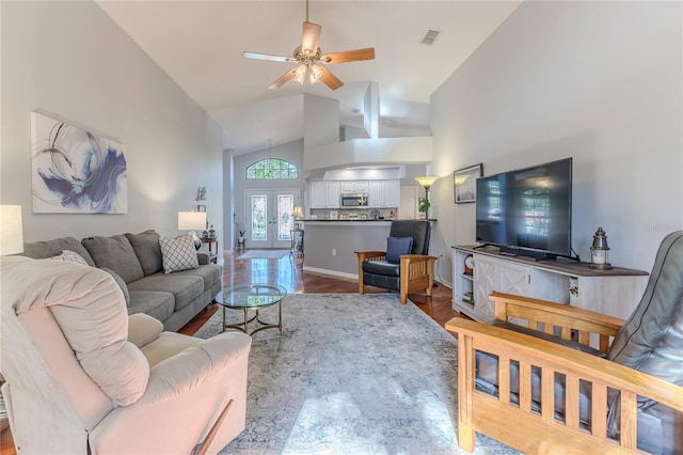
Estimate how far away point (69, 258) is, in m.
2.083
